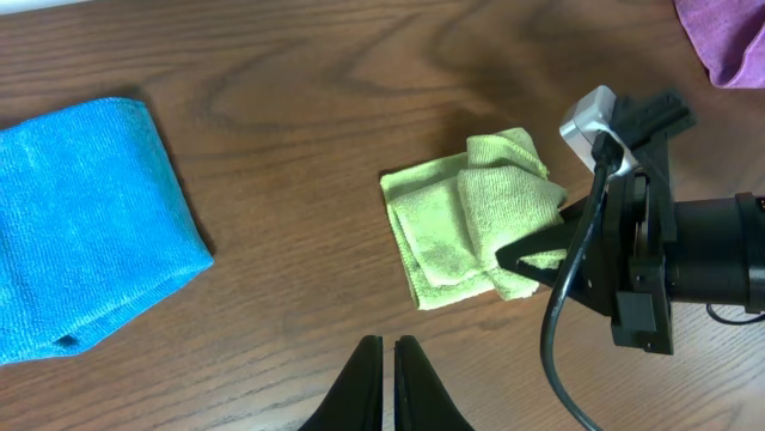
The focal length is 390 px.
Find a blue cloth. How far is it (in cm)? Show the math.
Pixel: (102, 246)
Edge pixels: (45, 116), (113, 332)
Apparent span = √((113 − 45)² + (332 − 116)²) = 226 px
True span ≈ 14.6 cm
Distance from the camera = focal length × true span / apparent span = 390 × 14.6 / 226 = 25.2 cm
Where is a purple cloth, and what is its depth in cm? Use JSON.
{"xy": [723, 23], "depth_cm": 41.7}
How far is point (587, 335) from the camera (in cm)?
35.4
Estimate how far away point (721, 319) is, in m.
0.393
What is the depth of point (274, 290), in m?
0.294
